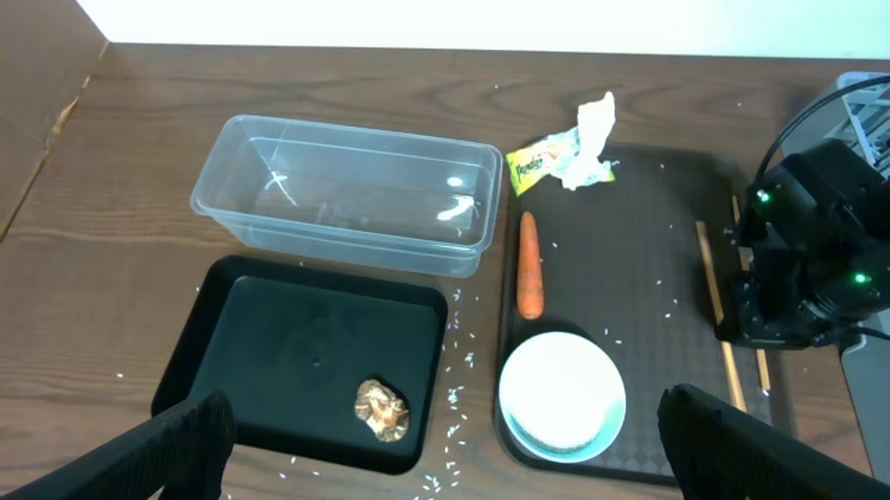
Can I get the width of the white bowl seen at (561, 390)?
about 4.7 inches
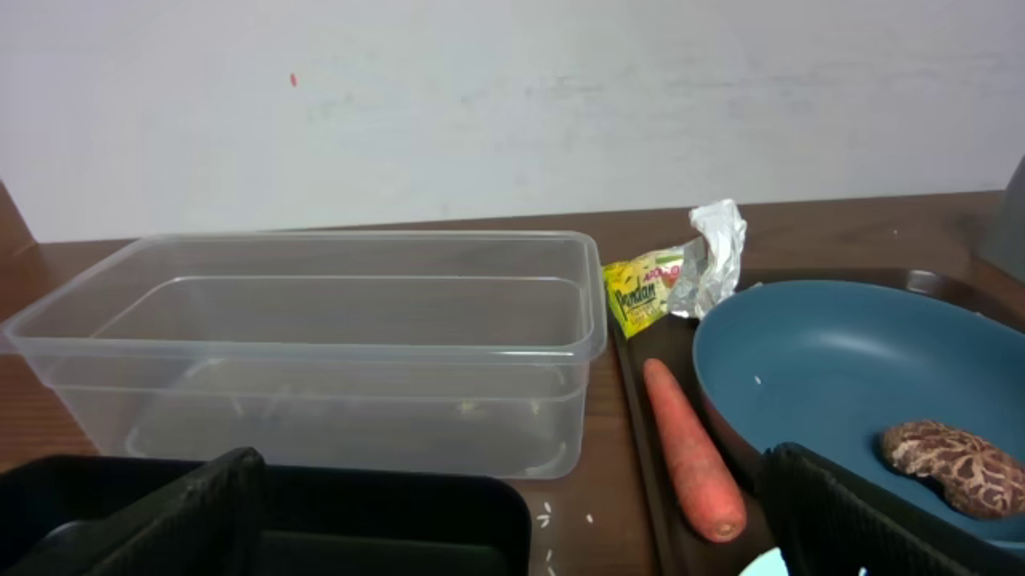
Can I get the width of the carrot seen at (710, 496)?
about 1.0 inches
